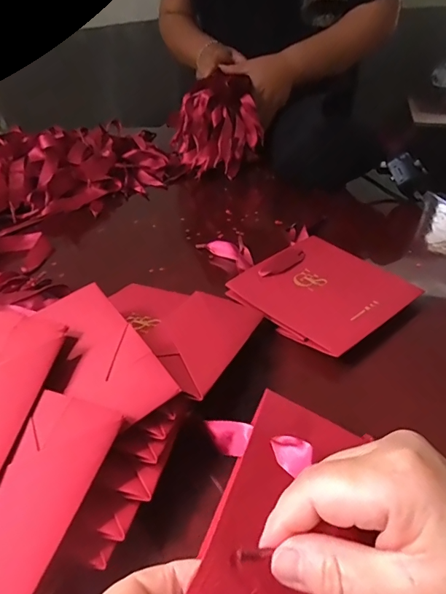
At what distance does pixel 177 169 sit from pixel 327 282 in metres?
0.489

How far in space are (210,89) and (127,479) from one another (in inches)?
27.24

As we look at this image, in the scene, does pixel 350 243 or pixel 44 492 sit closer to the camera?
pixel 44 492

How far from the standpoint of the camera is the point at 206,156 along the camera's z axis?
2.543 feet

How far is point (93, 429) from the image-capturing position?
0.247m

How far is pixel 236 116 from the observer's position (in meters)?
0.763

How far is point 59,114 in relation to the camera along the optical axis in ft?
7.894

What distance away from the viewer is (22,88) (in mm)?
2277

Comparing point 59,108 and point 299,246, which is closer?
point 299,246

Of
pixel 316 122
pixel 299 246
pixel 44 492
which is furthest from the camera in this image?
pixel 316 122

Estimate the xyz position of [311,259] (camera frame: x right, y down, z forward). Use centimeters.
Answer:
(9.6, -4.1, 46.4)

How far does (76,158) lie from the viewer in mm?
725

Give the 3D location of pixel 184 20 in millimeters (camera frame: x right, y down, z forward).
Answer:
(-89, -640, 991)

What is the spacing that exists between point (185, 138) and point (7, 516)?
705 millimetres

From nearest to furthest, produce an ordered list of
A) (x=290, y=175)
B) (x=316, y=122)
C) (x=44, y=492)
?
(x=44, y=492) < (x=316, y=122) < (x=290, y=175)

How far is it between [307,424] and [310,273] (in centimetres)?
22.1

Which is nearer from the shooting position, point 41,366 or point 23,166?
point 41,366

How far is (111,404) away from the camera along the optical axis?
0.849ft

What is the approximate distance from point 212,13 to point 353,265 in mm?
801

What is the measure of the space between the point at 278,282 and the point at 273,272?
0.018 meters

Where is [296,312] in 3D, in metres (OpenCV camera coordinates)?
(0.067, 0.014, 0.393)

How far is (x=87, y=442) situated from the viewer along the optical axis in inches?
9.53

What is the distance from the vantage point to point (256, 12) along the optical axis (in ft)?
2.867
